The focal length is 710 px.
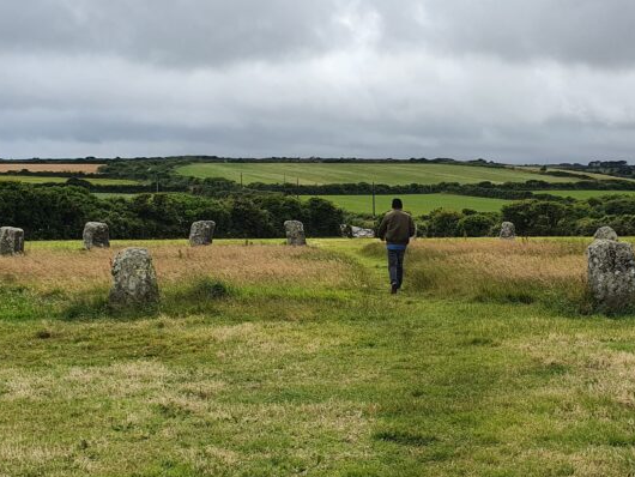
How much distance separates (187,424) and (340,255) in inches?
874

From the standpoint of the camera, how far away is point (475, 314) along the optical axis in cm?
1529

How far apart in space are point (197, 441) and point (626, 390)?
5176 mm

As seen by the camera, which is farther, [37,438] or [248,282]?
[248,282]

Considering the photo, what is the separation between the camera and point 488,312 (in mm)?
15512

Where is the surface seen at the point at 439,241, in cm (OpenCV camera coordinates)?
(636, 18, 3667)

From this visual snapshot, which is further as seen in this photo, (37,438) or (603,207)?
(603,207)

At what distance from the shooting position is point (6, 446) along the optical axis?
312 inches

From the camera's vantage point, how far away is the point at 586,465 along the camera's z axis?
20.2ft

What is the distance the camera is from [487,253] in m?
25.8

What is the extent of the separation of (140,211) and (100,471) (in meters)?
64.5

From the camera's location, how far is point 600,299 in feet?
49.7

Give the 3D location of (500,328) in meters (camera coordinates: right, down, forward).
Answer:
(3.53, 1.76, 13.47)

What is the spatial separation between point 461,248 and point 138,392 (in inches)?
860

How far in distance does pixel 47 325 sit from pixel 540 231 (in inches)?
2155

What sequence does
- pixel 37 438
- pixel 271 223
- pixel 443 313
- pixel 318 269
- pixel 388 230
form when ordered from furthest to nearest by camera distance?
pixel 271 223
pixel 318 269
pixel 388 230
pixel 443 313
pixel 37 438

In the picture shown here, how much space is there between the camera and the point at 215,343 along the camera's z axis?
43.8ft

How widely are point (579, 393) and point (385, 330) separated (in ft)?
18.9

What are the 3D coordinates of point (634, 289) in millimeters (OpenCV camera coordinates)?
(6984, 1151, 14950)

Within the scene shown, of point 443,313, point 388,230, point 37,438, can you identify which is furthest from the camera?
point 388,230

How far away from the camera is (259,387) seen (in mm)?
10145

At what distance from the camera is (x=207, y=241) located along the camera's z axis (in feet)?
127

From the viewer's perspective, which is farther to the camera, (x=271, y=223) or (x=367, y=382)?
(x=271, y=223)
